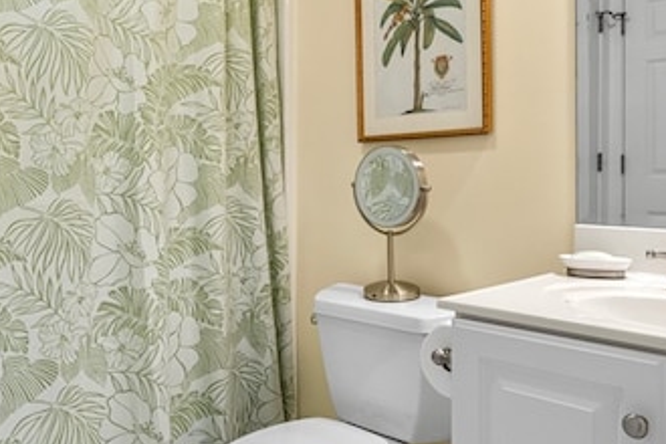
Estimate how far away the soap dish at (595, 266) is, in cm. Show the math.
Opposite edges: (561, 261), (631, 265)
Physical size ≈ 14.8 cm
Apparent size = sqrt((631 - 561)^2 + (265 - 261)^2) = 70 px
Focal length ≈ 640 px
Distance = focal length * physical size / apparent size = 640 * 14.8 / 70 = 135.3 cm
